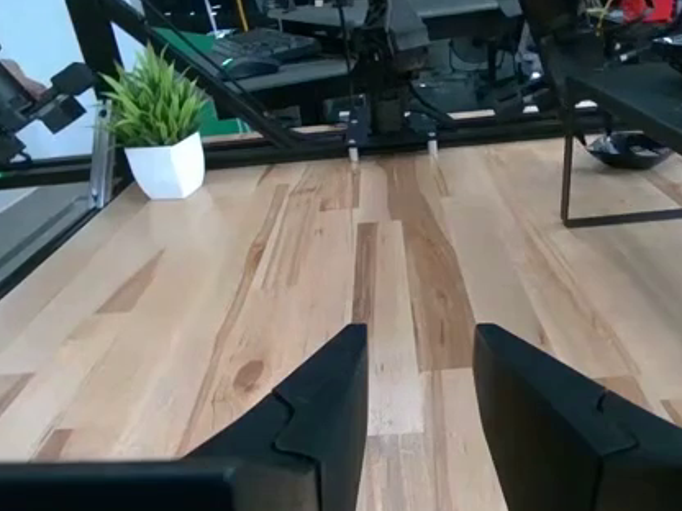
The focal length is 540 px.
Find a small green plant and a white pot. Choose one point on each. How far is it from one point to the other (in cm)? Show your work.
Small green plant: pixel (158, 99), depth ≈ 58.2 cm
White pot: pixel (168, 169), depth ≈ 61.9 cm
Offset in the image plane ≈ 7.1 cm
Depth offset = 61.9 - 58.2 = 3.7 cm
Total distance = sqrt(offset in the image plane^2 + depth offset^2) = sqrt(7.1^2 + 3.7^2) = 8.0 cm
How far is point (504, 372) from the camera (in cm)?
8.7
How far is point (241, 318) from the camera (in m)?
0.41
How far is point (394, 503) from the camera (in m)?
0.26
